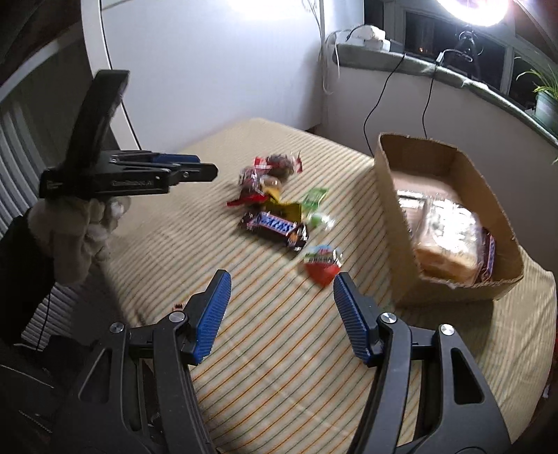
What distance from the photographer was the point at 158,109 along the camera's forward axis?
35.2 cm

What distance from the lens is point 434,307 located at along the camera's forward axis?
0.170m

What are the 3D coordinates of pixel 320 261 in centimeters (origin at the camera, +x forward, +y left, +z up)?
(20.9, -4.0, -4.0)

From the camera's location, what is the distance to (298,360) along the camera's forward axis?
15.7cm

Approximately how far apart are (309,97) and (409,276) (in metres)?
0.670

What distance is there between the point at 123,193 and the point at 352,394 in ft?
0.798

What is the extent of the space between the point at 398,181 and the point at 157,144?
0.477 metres

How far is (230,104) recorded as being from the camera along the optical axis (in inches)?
18.63

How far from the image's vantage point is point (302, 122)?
0.686 meters

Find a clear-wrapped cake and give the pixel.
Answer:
(446,238)

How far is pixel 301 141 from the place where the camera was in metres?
0.402

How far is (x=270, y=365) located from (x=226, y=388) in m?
0.046

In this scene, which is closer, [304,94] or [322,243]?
[322,243]

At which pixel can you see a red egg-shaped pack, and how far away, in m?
[323, 264], 0.206 m

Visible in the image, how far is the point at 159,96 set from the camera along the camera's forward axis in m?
0.338

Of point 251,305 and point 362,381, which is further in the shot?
point 251,305

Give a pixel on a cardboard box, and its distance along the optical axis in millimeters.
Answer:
(394, 206), 204 millimeters

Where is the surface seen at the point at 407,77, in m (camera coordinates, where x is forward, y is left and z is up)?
(0.413, -0.347, 0.391)

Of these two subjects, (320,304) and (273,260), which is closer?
(320,304)

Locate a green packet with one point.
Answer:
[314, 197]

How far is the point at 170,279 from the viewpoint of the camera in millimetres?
216
